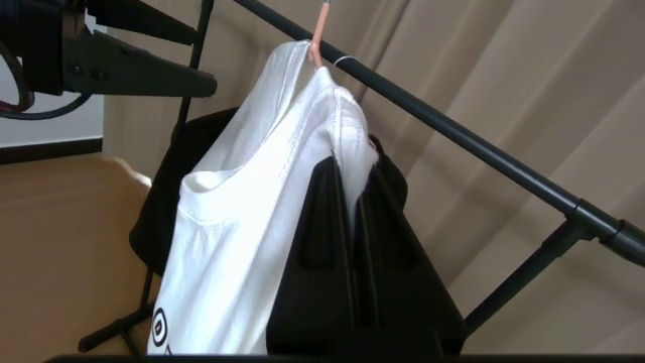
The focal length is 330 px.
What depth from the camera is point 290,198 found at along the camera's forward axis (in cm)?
14.6
